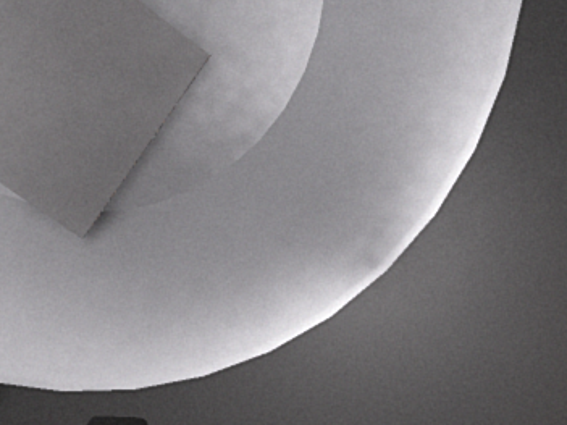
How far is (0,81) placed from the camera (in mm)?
190

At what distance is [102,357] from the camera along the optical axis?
7.70 inches

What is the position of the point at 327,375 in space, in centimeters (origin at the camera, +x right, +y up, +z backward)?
(1.4, -5.3, -21.8)

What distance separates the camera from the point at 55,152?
7.60 inches

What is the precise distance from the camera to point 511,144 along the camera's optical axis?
0.207 m

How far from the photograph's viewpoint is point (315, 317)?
0.635ft

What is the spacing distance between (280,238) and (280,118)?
35mm

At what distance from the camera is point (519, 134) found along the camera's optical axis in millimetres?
207

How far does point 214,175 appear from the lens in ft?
0.662

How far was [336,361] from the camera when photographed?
0.712ft

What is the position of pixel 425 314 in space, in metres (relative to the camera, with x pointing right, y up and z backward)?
(0.045, -0.033, -0.215)
